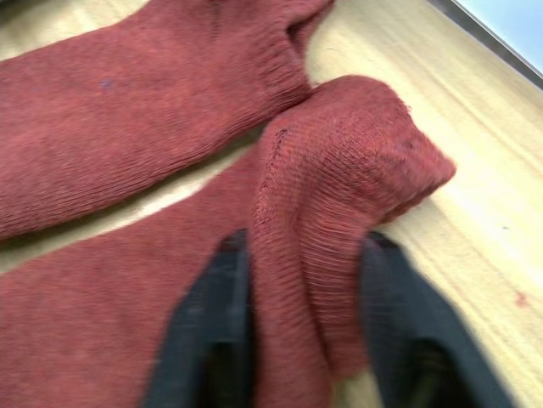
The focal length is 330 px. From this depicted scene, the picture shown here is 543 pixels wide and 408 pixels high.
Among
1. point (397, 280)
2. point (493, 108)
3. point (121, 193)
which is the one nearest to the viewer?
point (397, 280)

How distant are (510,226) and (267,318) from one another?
11.3 cm

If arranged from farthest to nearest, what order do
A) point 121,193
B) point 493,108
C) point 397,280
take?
1. point 493,108
2. point 121,193
3. point 397,280

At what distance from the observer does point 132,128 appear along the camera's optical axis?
121 mm

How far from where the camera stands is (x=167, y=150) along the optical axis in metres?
0.117

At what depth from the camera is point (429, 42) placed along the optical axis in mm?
171

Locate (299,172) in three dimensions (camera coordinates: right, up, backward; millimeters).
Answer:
(7, 8, -89)

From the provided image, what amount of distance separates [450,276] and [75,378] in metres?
0.125

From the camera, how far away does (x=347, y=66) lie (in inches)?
6.42

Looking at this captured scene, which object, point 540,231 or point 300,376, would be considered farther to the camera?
point 540,231

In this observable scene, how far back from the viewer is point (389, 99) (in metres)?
0.104

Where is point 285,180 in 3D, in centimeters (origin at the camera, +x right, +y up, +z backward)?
(0.4, 0.6, -8.8)

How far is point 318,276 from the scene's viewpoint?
0.278ft

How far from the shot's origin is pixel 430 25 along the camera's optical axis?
175mm

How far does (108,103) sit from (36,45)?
7.8 cm

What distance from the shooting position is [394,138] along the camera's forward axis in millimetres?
94

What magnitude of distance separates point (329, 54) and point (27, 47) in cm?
15.2

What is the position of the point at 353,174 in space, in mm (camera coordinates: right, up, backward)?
(21, 7, -87)

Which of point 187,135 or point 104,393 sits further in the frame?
point 187,135

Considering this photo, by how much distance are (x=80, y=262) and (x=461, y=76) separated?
0.608 feet

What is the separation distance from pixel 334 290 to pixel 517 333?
82mm

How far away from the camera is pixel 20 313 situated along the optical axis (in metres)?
0.090

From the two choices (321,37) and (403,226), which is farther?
(321,37)
